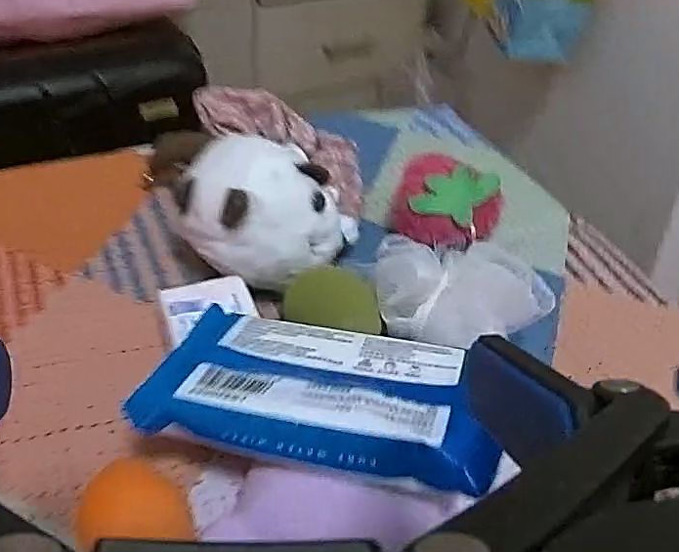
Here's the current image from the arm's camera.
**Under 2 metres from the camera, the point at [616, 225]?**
yes

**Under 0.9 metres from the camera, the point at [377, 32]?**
no

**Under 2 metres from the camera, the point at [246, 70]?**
yes

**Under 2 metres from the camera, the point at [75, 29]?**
yes

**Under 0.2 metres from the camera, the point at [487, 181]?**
no

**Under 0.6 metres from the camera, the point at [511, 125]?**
no

